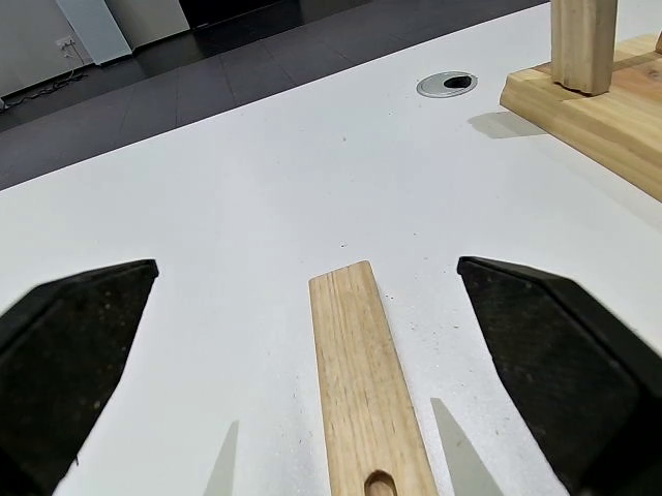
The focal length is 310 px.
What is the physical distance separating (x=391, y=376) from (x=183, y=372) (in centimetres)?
11.8

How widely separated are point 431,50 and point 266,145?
0.950 ft

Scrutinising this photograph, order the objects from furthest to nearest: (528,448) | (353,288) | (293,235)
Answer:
(293,235)
(353,288)
(528,448)

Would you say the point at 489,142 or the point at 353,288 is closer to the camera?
the point at 353,288

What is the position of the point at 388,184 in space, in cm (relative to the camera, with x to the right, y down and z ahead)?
(5.1, -6.3, 26.2)

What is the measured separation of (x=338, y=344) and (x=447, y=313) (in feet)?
0.202

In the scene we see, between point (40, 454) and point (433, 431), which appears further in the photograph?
point (433, 431)

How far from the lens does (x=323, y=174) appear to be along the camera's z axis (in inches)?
11.70

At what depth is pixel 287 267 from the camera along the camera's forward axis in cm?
22.1

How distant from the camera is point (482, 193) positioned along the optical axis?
0.747ft

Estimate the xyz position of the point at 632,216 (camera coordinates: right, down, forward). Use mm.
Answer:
(180, -25, 184)

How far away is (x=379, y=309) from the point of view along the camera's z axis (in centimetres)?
16.1

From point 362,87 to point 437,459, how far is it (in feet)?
1.393

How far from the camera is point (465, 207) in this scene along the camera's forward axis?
0.222m

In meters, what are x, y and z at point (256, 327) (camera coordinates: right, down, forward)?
(-0.043, 0.041, 0.190)

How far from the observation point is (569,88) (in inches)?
9.57

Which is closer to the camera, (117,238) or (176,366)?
(176,366)

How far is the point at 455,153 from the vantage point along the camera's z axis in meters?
0.272

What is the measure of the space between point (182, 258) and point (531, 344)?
24.6 centimetres

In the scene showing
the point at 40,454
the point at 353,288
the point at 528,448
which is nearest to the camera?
the point at 40,454

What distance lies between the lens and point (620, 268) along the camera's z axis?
0.163 meters

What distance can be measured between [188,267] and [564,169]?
28.7cm

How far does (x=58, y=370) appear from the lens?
61 mm
